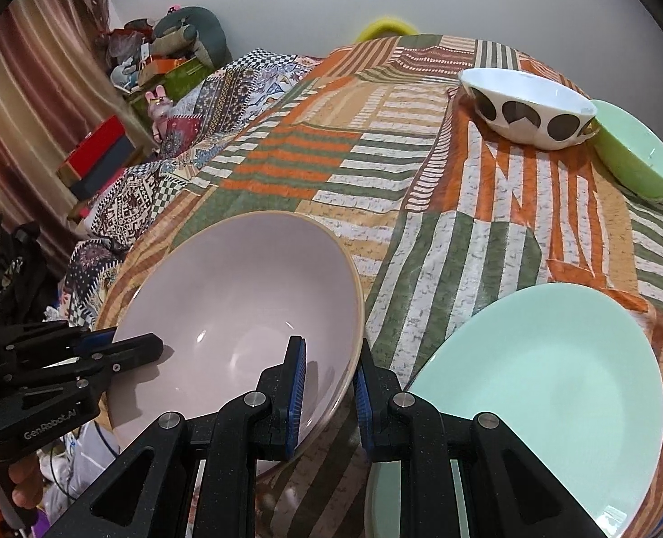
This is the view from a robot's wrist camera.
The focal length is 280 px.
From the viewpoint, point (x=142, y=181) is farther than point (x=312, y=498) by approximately 0.456 meters.
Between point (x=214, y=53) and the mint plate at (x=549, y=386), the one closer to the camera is the mint plate at (x=549, y=386).
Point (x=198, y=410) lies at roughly 0.142 meters from the camera.
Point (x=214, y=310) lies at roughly 0.181 meters from the camera.
